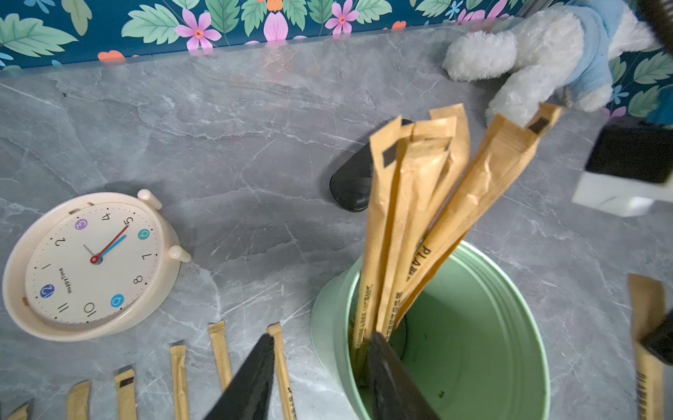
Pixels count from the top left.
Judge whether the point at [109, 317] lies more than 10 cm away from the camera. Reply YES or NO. YES.
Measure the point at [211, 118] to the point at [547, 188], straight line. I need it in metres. I'd say 0.509 m.
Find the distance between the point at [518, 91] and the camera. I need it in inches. Maybe 13.8 in.
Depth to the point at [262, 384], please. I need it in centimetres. 7.5 cm from the camera.
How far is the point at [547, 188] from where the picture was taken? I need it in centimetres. Close to 36.3 cm.
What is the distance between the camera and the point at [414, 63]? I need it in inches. 16.7 in, roughly.
